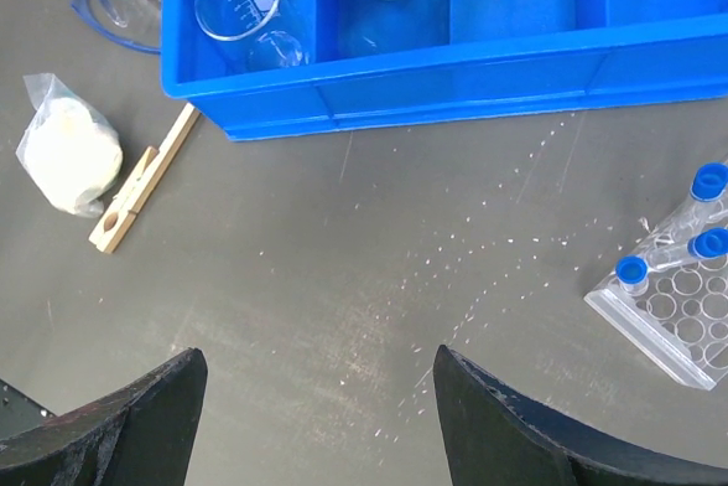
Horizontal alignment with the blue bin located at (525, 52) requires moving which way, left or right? right
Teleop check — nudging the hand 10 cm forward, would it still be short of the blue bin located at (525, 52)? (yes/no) yes
